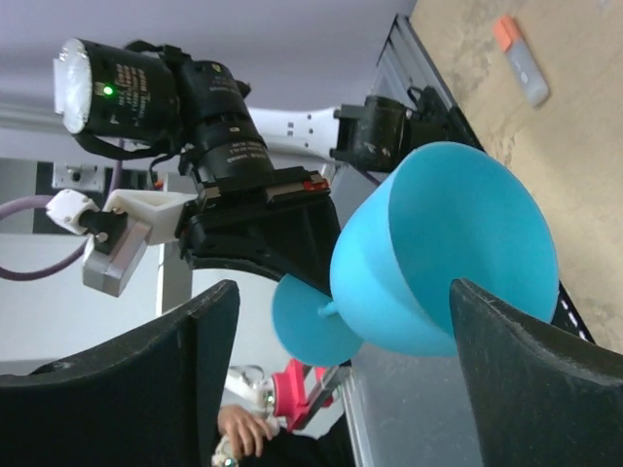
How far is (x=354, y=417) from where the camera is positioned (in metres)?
0.803

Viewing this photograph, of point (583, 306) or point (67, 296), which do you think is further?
point (67, 296)

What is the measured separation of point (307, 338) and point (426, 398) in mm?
355

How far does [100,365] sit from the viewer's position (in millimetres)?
76

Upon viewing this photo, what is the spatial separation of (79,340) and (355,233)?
2.715 meters

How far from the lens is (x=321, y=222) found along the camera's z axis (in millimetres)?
307

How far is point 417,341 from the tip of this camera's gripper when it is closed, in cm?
4.3

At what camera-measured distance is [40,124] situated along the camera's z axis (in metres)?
0.783

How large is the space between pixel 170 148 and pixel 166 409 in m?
0.262

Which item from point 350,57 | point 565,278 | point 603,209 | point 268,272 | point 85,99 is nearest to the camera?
point 85,99

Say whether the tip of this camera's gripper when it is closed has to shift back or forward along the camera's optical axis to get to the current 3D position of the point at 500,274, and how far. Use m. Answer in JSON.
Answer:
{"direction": "forward", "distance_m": 0.033}

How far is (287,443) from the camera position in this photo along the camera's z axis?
104.0 cm

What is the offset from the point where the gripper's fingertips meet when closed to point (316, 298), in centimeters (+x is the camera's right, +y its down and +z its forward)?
(-0.7, 2.8, 14.9)

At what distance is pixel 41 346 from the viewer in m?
2.424

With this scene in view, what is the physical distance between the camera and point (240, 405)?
1.066 metres

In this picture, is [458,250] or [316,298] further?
[316,298]

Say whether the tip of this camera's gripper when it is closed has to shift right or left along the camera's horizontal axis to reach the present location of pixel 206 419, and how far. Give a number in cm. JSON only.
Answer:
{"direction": "left", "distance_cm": 4.0}

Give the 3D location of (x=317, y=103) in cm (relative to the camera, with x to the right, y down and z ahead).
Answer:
(1.4, -25.5, 83.6)

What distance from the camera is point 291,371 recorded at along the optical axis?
107.0 cm

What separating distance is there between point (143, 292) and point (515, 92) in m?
2.627

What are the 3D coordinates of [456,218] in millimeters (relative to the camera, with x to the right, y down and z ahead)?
(66, -7, 189)

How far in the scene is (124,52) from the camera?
11.04 inches

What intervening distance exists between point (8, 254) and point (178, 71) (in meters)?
2.901

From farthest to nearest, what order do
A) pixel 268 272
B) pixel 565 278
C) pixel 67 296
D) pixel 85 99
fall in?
pixel 67 296
pixel 565 278
pixel 268 272
pixel 85 99

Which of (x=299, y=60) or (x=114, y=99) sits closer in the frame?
(x=114, y=99)

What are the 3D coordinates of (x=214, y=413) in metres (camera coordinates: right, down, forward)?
(-0.028, 0.053, 0.124)

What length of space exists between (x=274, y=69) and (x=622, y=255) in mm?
626
